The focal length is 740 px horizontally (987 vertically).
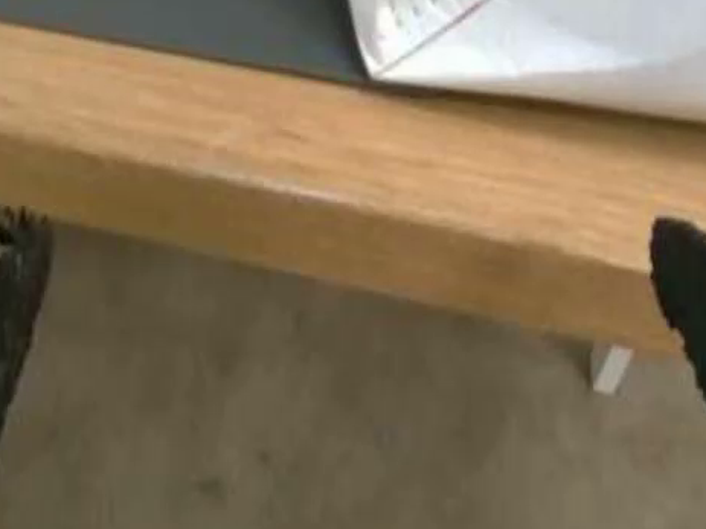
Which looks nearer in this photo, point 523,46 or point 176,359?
point 523,46

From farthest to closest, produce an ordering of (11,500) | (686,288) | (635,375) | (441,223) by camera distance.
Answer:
1. (635,375)
2. (11,500)
3. (441,223)
4. (686,288)

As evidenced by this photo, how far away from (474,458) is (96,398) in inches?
20.72

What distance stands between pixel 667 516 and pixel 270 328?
58.3 cm

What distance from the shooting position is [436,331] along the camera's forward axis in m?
1.148

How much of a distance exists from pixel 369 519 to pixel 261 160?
33.42 inches

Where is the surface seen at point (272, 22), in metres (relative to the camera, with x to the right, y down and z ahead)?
(-0.023, -0.051, 0.206)

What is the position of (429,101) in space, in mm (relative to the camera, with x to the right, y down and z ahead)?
(19, -31, 191)

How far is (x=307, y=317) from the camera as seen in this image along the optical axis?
1.127 m

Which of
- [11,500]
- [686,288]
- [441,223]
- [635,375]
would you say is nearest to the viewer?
[686,288]

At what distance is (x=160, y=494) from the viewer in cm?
95.2

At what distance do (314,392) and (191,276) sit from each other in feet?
0.794

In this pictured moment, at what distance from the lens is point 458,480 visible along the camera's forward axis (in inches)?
40.43

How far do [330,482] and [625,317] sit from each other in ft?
2.809

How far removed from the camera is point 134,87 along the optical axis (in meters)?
0.189

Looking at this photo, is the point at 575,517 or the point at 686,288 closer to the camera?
the point at 686,288

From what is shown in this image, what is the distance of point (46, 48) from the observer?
19.5 cm

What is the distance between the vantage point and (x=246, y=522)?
3.127ft

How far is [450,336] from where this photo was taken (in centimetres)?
114.8

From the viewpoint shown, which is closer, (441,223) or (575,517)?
(441,223)

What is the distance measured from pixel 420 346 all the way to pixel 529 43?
3.162ft

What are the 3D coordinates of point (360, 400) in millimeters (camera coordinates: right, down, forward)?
(10, 146, 1068)

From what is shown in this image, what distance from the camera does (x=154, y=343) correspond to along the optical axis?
3.497 ft
